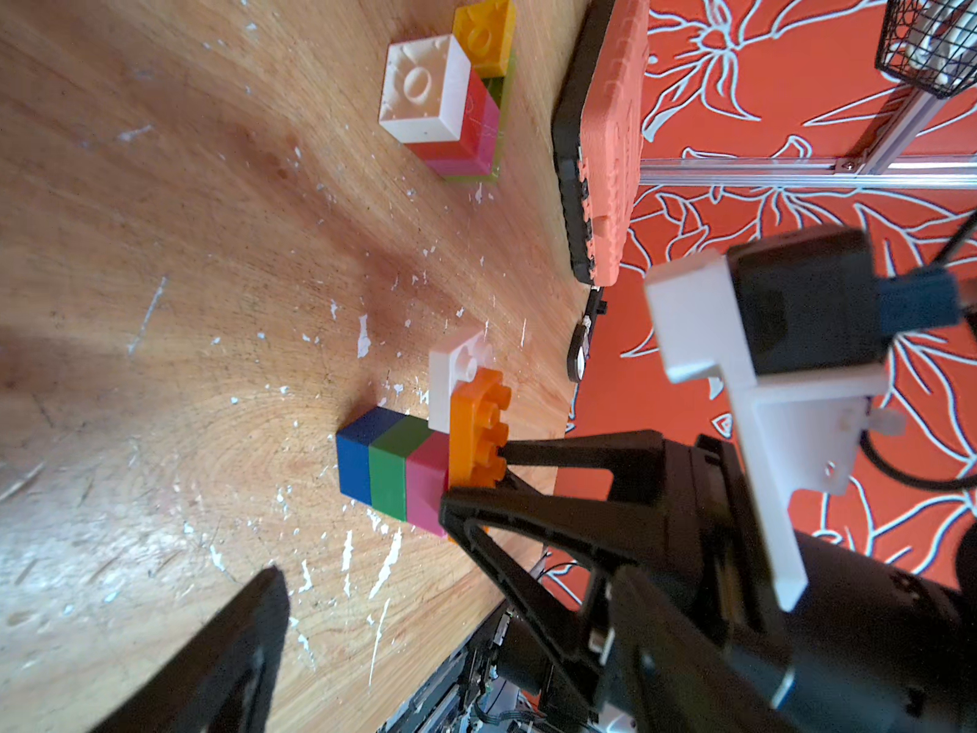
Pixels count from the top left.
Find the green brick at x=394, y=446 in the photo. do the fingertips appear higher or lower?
lower
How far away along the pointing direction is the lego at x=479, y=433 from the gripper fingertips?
7.1 cm
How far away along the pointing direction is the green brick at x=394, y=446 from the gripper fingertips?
8.5 cm
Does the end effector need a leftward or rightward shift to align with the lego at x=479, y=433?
right
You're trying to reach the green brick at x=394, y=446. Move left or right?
left
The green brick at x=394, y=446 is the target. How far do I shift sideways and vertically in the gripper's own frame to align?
2.4 cm to the left; 3.0 cm down
